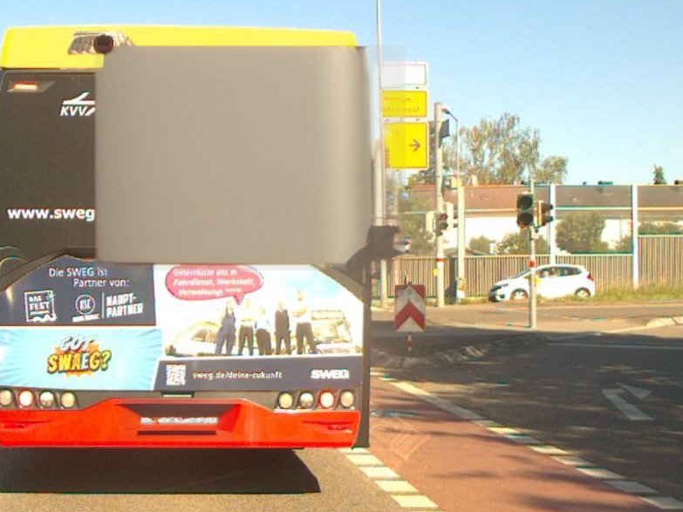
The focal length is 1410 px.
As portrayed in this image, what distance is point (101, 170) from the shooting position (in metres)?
8.93

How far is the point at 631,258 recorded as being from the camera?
6729 centimetres

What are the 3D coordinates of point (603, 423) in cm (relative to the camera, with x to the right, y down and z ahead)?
(268, 165, 1490)

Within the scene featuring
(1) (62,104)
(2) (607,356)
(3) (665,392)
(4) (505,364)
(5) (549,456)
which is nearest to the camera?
(1) (62,104)

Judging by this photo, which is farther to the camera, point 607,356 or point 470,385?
point 607,356

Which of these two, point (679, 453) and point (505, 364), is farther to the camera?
point (505, 364)

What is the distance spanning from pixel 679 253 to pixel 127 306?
61.3m

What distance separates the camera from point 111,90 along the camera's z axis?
29.3 ft

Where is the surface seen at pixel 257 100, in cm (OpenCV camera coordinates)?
(-53, -94, 899)

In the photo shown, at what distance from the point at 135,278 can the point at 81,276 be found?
1.14 feet

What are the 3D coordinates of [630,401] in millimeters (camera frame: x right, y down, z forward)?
(3444, 1668, 17376)

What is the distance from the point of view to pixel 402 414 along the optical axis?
15.3 metres

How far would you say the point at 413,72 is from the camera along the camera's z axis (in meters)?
31.2

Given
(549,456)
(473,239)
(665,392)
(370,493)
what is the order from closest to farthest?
(370,493)
(549,456)
(665,392)
(473,239)

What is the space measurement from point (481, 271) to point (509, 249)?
5.42 feet

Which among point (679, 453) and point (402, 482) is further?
point (679, 453)

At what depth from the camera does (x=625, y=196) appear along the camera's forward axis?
67.4 m

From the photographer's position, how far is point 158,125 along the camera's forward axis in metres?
8.83

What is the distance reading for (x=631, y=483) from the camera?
1069cm

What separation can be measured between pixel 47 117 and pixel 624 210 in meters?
60.4

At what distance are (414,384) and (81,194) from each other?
431 inches

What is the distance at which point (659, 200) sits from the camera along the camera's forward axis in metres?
67.9

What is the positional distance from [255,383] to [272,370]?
140 mm
